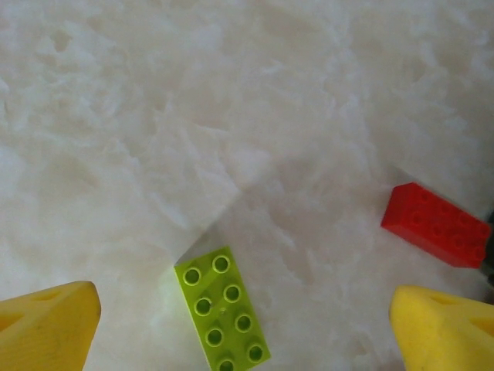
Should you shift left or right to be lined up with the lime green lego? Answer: left
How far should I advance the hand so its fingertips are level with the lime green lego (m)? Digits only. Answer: 0.049
